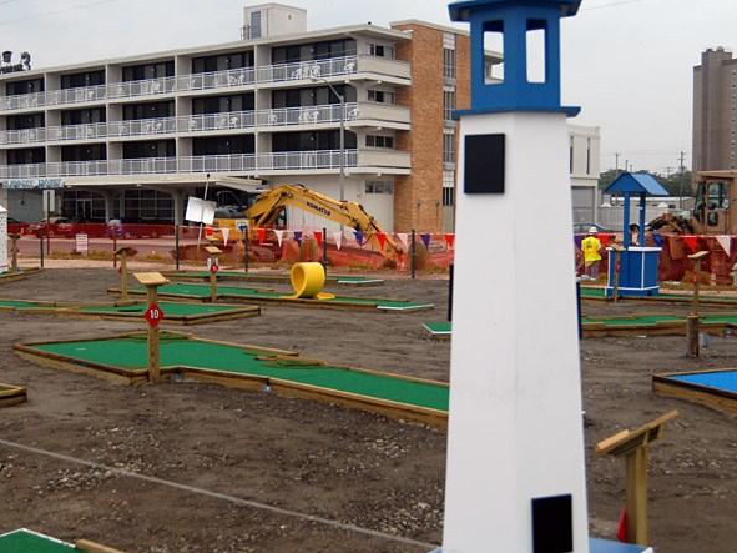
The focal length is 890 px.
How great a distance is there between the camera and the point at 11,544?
5150 millimetres

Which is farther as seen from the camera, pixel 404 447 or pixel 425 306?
pixel 425 306

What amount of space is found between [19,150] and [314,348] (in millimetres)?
57599

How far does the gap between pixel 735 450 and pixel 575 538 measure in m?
5.14

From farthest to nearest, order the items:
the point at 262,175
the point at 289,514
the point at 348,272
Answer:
the point at 262,175, the point at 348,272, the point at 289,514

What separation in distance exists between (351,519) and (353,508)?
0.69 feet

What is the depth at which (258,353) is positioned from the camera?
11427 mm

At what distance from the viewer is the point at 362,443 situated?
7.55 metres

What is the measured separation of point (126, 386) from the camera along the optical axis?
9802 millimetres

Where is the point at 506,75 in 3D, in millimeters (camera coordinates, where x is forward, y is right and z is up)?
(2927, 453, 659)

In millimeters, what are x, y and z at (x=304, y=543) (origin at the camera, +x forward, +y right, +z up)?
(5399, -389, -1626)

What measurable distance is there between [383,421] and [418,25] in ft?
148

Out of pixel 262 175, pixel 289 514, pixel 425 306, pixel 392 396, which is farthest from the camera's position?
pixel 262 175

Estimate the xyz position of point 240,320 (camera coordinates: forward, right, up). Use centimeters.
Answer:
(1644, -239, -81)

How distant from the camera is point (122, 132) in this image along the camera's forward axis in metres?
57.1

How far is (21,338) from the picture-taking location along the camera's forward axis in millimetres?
13791

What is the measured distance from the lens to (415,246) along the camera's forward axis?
1132 inches

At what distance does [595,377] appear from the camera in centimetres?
1076

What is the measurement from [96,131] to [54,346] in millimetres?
49493

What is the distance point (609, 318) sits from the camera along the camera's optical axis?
15.4m

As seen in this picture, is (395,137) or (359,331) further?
(395,137)

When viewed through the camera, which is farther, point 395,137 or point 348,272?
point 395,137

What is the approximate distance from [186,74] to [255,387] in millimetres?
48821
